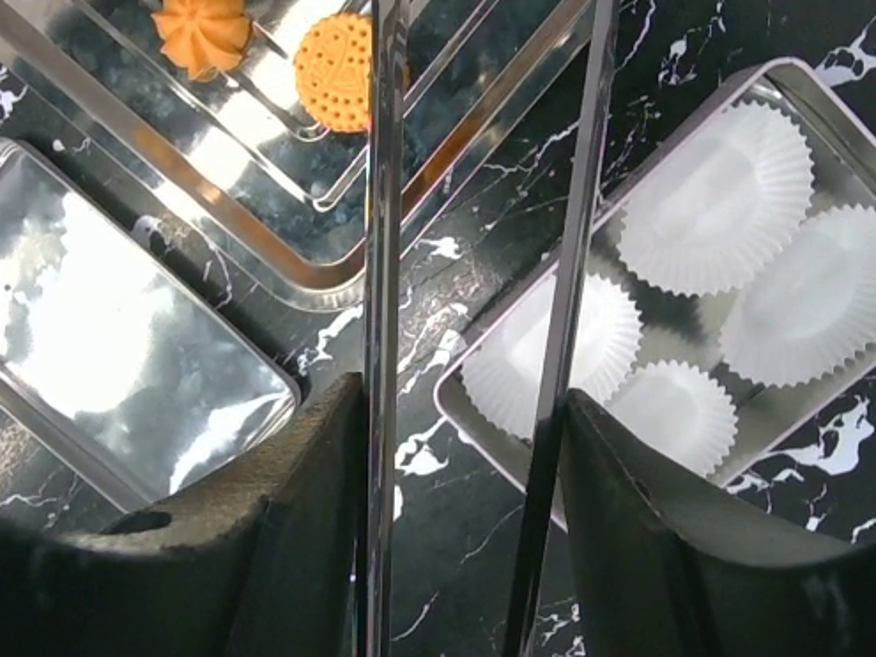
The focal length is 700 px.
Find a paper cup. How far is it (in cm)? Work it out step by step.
Position in the image: (837, 291)
Edges: (776, 261), (868, 346)
Apparent span = √((868 − 776)² + (346 − 261)²) = 125 px
True span ≈ 5.1 cm
Distance = focal length × true span / apparent span = 700 × 5.1 / 125 = 28.6 cm
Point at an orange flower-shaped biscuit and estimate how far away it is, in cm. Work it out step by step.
Position in the image: (204, 25)
Edges: (159, 35), (242, 11)
Apparent span = √((242 − 159)² + (35 − 11)²) = 86 px
True span ≈ 3.8 cm
Distance = focal length × true span / apparent span = 700 × 3.8 / 86 = 30.9 cm
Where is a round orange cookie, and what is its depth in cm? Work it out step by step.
Position in the image: (333, 57)
Edges: (332, 16), (332, 128)
Apparent span = 128 − 16 = 112 px
True span ≈ 4.6 cm
Distance = focal length × true span / apparent span = 700 × 4.6 / 112 = 28.7 cm
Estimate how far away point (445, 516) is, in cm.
35.6
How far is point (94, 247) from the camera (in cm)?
33.6
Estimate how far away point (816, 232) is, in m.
0.272
